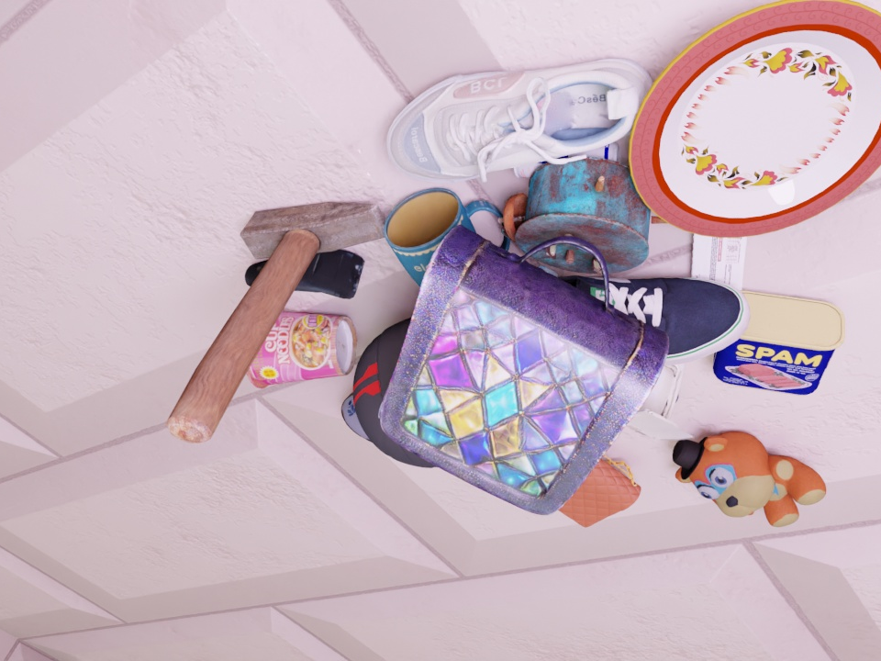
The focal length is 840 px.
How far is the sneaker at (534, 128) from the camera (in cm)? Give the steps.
Edges: (387, 134), (638, 108)
Physical size across the line of sight: about 21.0 cm
Size in the image = sqrt((638 - 387)^2 + (134 - 108)^2) = 252 px
Distance = focal length * physical size / size in the image = 840 * 21.0 / 252 = 70.0 cm
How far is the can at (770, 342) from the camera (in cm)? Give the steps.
Edges: (714, 356), (823, 374)
Physical size across the line of sight: about 11.1 cm
Size in the image = sqrt((823 - 714)^2 + (374 - 356)^2) = 110 px
Distance = focal length * physical size / size in the image = 840 * 11.1 / 110 = 84.8 cm
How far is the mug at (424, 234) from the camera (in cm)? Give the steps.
Edges: (404, 269), (489, 201)
Physical size across the line of sight: about 10.9 cm
Size in the image = sqrt((489 - 404)^2 + (269 - 201)^2) = 109 px
Distance = focal length * physical size / size in the image = 840 * 10.9 / 109 = 84.0 cm
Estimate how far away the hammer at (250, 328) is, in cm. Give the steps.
Edges: (372, 203), (174, 436)
Physical size across the line of sight: about 28.8 cm
Size in the image = sqrt((372 - 174)^2 + (436 - 203)^2) = 306 px
Distance = focal length * physical size / size in the image = 840 * 28.8 / 306 = 79.1 cm
